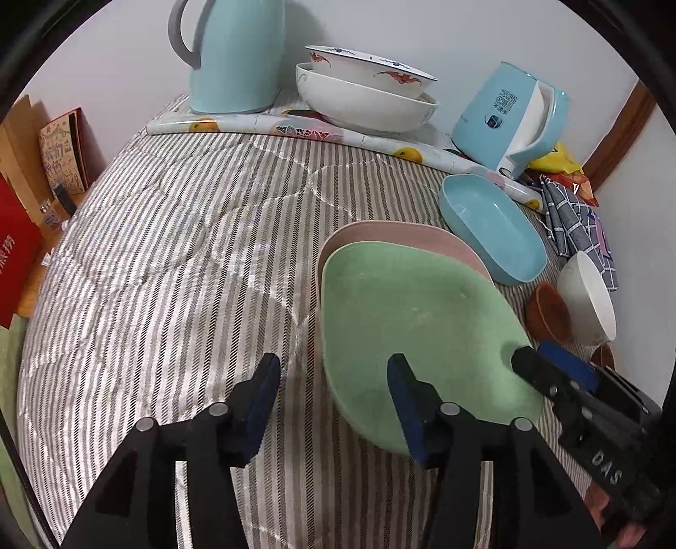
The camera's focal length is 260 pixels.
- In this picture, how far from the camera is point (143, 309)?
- 141 millimeters
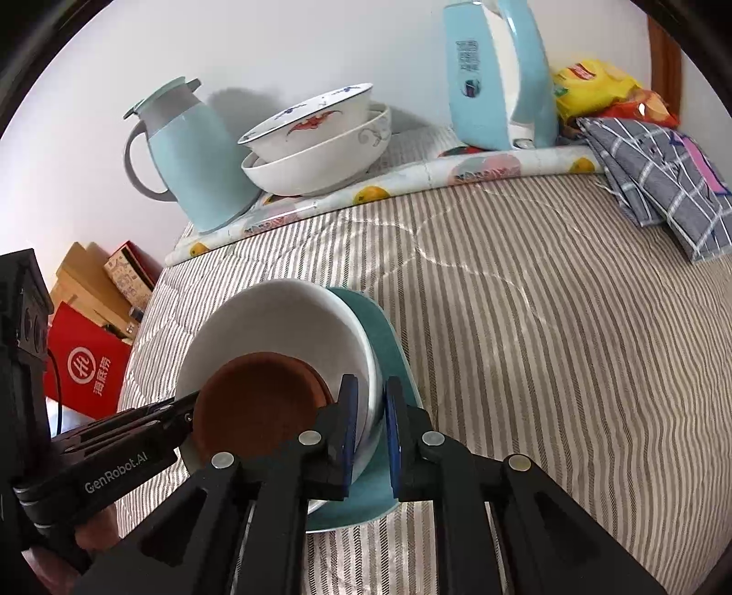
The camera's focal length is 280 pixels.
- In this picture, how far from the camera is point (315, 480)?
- 65 millimeters
